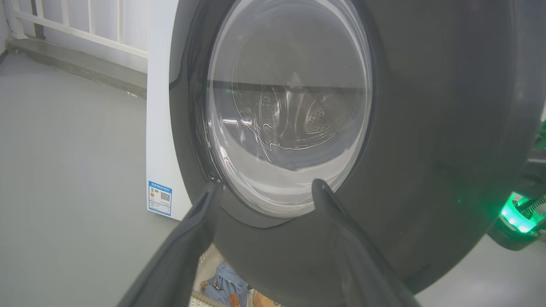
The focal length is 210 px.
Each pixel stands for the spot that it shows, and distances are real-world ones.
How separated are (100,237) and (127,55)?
1.144 meters

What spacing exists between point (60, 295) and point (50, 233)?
0.167 m

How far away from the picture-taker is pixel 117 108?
3.429ft

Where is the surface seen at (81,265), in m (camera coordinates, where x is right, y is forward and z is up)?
(-0.423, 0.443, -0.260)

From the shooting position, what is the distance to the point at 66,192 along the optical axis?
576 millimetres

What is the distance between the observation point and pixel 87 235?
50.0 centimetres

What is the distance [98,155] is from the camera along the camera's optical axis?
739 millimetres

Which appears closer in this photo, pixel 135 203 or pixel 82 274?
pixel 82 274

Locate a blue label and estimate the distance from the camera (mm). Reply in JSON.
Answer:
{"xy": [160, 198], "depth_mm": 563}

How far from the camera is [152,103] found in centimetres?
43.6

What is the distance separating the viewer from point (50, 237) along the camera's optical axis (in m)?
0.465

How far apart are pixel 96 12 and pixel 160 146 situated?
1160 mm

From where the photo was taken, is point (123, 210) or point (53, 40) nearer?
point (123, 210)

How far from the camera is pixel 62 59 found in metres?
1.110

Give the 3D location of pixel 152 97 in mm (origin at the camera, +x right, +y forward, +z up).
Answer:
(-245, 430, 104)

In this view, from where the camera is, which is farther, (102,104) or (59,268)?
(102,104)

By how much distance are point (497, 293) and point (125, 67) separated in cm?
210.8

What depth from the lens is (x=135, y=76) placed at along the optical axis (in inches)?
48.42
